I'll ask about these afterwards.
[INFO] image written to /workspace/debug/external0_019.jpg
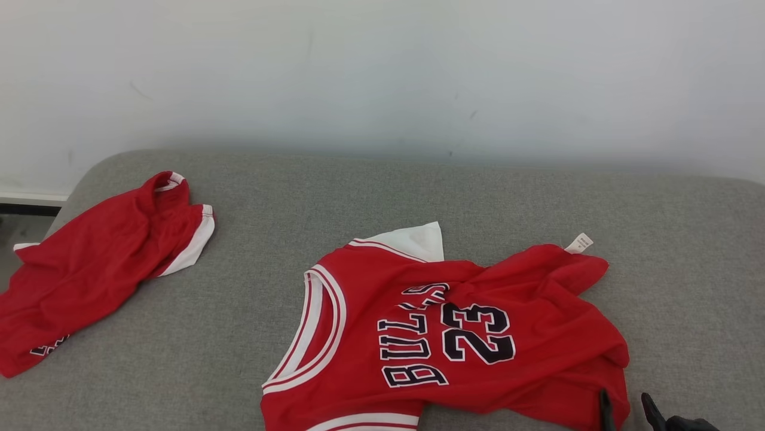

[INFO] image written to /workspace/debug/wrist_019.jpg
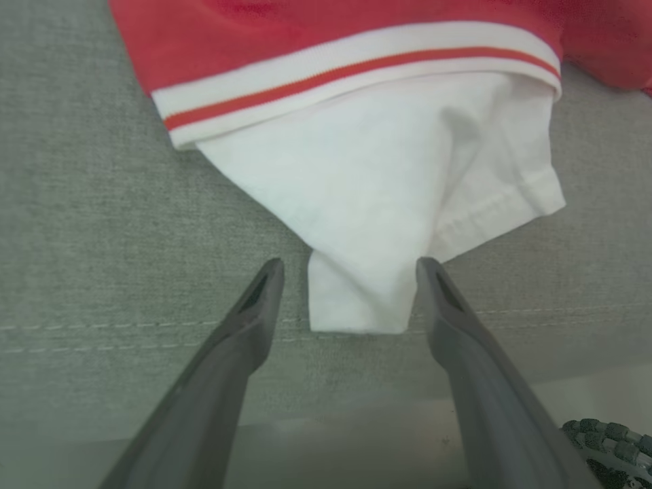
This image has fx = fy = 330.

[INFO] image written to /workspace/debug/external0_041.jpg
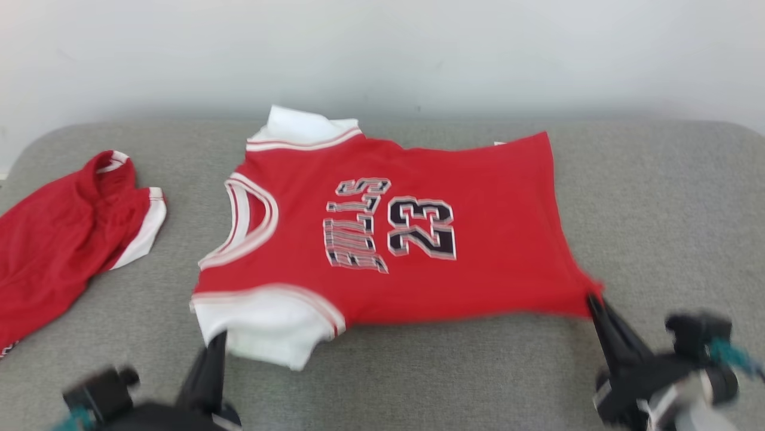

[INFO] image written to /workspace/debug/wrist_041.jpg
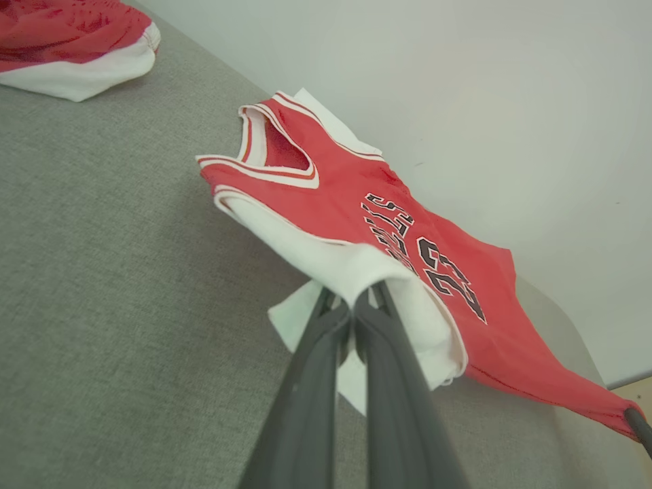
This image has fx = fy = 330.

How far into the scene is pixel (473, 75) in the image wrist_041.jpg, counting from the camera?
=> Roughly 511 mm
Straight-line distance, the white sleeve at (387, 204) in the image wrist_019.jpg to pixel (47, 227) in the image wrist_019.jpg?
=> Roughly 112 mm
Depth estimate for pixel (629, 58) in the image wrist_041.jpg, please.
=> Roughly 472 mm
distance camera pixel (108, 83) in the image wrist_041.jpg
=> Roughly 227 mm
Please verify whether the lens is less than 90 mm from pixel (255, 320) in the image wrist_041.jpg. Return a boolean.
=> False
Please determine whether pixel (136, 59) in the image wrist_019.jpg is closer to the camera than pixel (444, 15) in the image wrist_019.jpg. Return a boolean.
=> True
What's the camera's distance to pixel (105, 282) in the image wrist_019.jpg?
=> Roughly 111 mm
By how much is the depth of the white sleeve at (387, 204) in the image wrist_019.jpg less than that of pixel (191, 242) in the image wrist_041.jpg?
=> 88 mm
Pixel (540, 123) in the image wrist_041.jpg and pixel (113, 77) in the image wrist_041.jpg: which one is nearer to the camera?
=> Pixel (113, 77) in the image wrist_041.jpg
